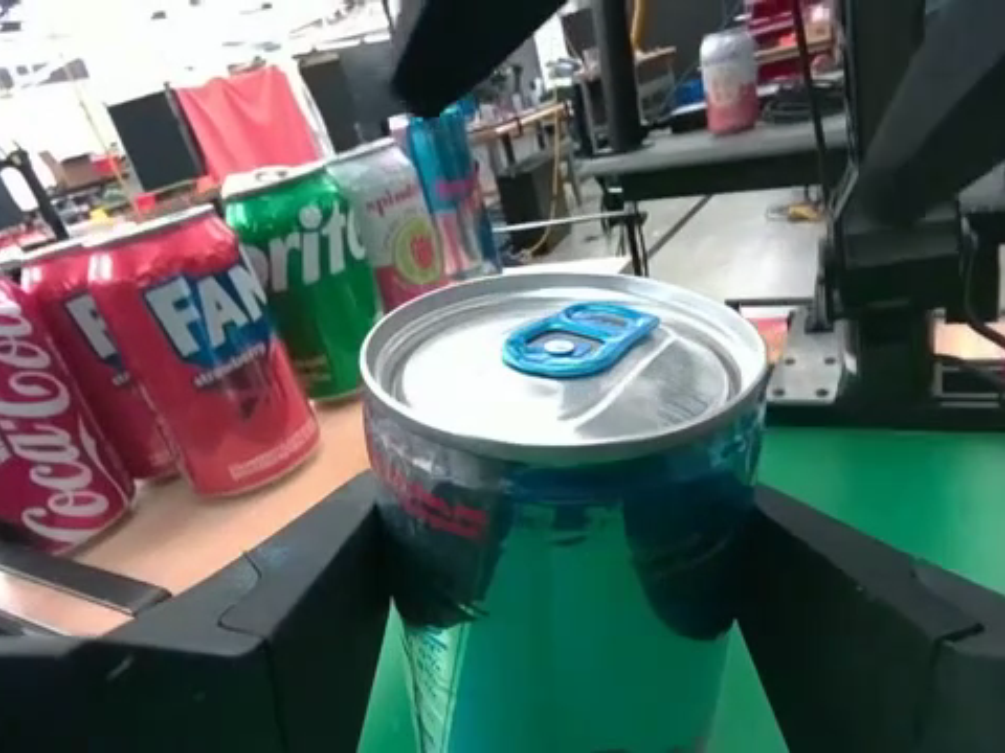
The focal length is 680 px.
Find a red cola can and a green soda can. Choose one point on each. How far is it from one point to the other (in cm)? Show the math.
Red cola can: at (55, 270), depth: about 29.7 cm
Green soda can: at (287, 208), depth: about 33.1 cm
Offset in the image plane: about 10.0 cm
Depth offset = 33.1 - 29.7 = 3.4 cm
Straight-line distance = sqrt(offset in the image plane^2 + depth offset^2) = sqrt(10.0^2 + 3.4^2) = 10.6 cm
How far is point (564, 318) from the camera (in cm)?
9.1
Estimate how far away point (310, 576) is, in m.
0.070
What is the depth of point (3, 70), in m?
4.527
